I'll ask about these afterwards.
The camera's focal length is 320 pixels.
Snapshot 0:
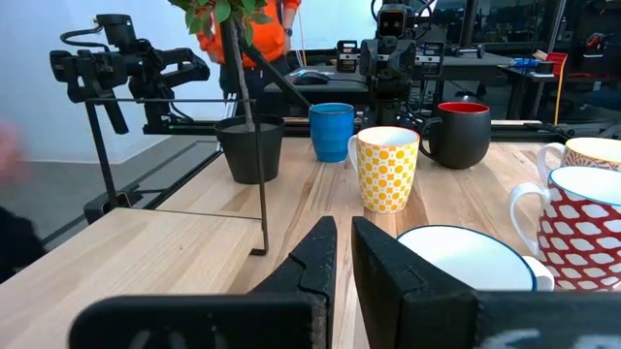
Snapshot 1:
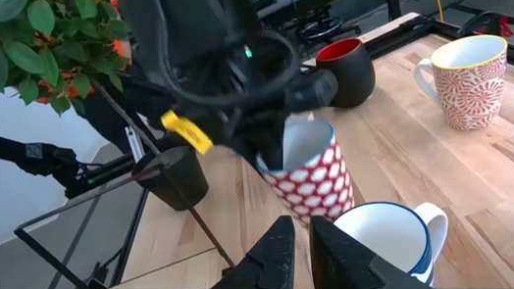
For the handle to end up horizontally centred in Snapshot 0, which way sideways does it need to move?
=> left
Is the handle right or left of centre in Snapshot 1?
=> right
